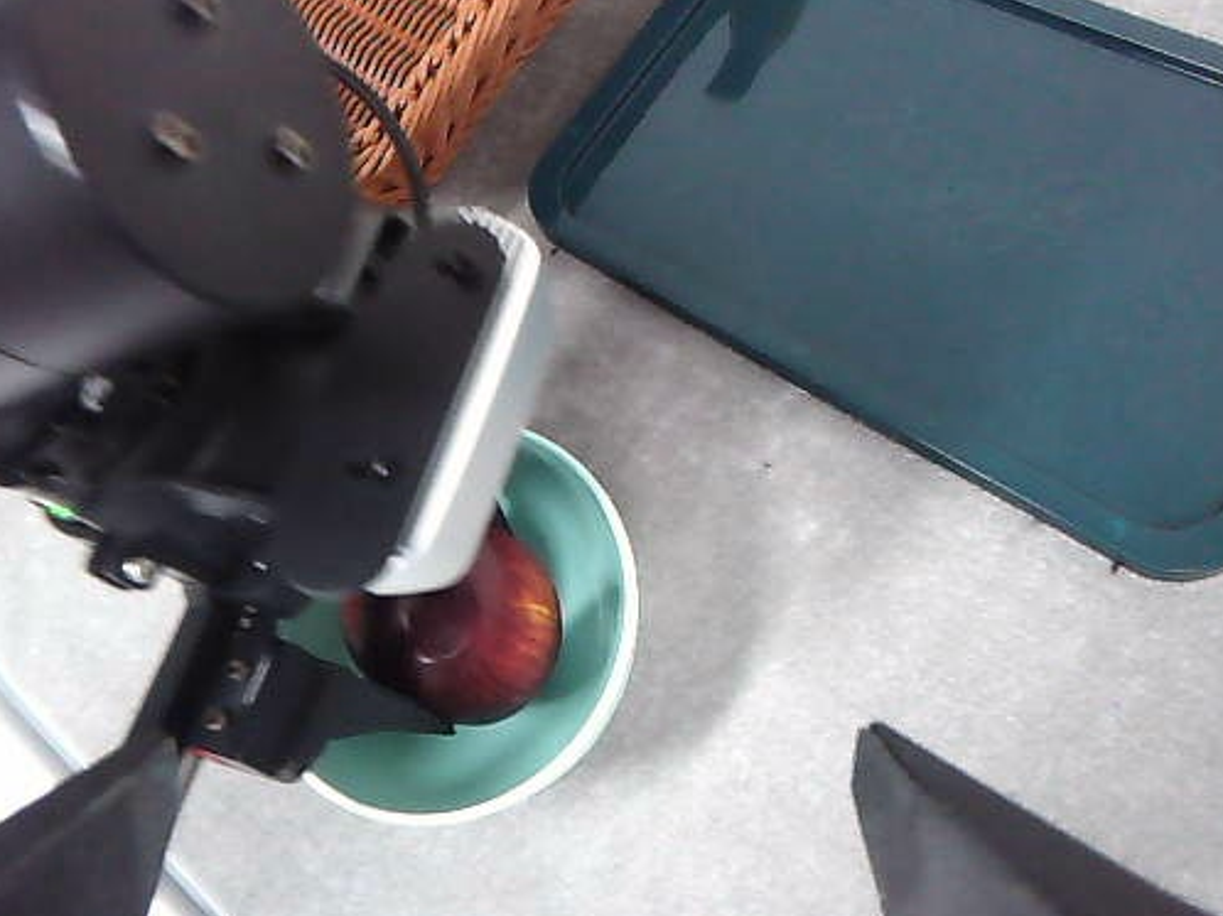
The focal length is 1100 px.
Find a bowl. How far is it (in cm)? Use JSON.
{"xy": [575, 539], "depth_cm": 33.3}
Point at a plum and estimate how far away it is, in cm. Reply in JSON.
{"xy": [460, 629], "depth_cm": 30.6}
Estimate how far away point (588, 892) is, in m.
0.333
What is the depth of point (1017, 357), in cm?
34.3
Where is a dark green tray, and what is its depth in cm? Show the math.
Pixel: (939, 234)
Opposite edges: (864, 420), (1094, 3)
Span in the image = √((1094 − 864)² + (420 − 3)²) = 476 px
Real span ≈ 16.5 cm
Depth = focal length × real span / span in the image = 1100 × 16.5 / 476 = 38.1 cm
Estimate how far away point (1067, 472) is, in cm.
32.7
